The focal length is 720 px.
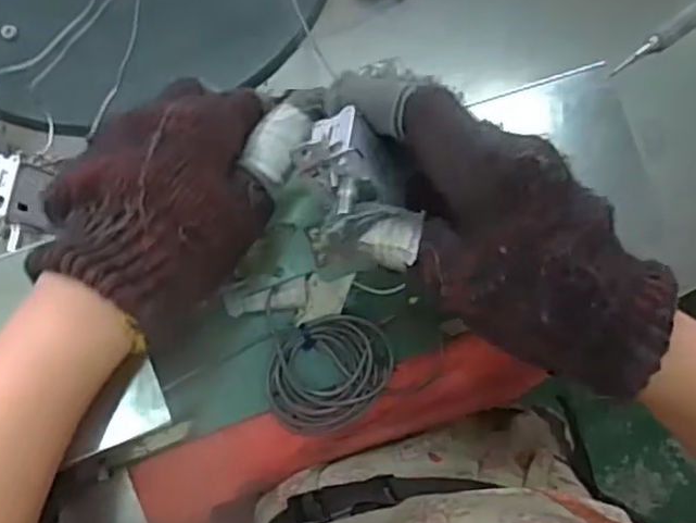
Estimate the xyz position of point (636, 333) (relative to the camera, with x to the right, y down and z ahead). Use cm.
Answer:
(10.8, 2.7, 26.4)

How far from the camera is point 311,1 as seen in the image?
47.4 centimetres

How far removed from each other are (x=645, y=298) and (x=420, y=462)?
0.172 m

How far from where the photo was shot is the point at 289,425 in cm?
44.1

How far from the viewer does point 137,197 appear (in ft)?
0.976

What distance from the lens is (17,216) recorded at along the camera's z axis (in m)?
0.375

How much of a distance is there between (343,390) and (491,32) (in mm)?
268

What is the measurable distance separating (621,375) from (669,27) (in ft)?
1.104

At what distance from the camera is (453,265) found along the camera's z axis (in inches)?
10.85

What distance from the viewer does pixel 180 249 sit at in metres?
0.298

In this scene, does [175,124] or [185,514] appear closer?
[175,124]

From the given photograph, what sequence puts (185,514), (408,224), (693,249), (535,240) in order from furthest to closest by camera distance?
1. (693,249)
2. (185,514)
3. (408,224)
4. (535,240)

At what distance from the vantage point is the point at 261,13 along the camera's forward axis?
47.4 cm

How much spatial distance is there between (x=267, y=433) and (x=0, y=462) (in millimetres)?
187

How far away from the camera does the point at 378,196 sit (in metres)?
0.303

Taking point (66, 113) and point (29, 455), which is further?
point (66, 113)

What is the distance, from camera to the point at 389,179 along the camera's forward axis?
1.053 feet

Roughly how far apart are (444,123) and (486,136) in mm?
18

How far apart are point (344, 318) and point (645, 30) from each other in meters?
0.294

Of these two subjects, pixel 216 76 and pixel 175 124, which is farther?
pixel 216 76

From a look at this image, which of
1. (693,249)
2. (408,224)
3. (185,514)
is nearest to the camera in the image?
(408,224)

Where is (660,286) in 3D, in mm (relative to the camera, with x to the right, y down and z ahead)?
(122, 10, 276)

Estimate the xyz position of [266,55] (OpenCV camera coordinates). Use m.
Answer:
(-0.052, -0.132, 0.469)
